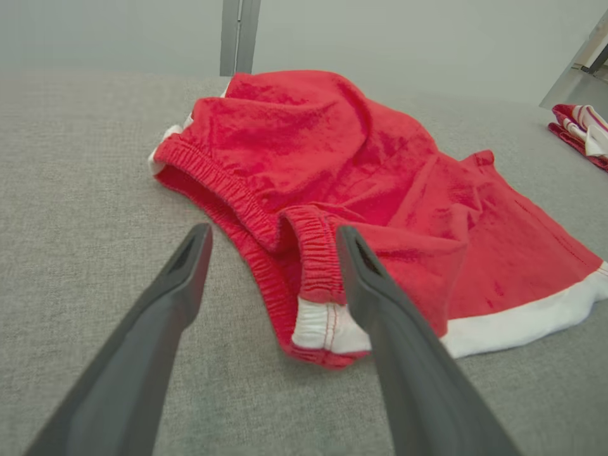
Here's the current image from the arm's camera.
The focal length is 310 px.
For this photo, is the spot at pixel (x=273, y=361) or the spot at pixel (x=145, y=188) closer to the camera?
The spot at pixel (x=273, y=361)
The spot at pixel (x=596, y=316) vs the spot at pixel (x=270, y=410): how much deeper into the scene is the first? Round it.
4 in
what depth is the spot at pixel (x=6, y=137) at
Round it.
8 in
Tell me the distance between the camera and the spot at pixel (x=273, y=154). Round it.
9 in
